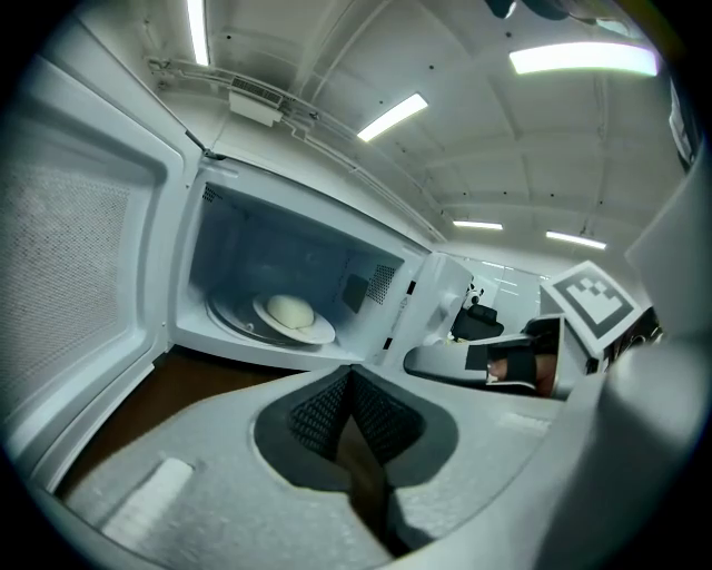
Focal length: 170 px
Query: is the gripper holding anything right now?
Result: no, the gripper doesn't seem to be holding anything.
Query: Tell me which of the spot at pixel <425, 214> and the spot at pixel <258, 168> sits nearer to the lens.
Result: the spot at pixel <258, 168>
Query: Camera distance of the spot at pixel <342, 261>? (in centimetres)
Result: 48 cm
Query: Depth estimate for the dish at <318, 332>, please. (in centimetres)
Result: 27 cm
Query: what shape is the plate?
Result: the plate is round.
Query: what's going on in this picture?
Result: a gripper is in front of an open white microwave with a plate holding a pale rounded item inside, in a white room with bright ceiling lights.
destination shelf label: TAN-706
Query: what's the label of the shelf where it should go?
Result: it should go to the shelf labelled TAN-706.
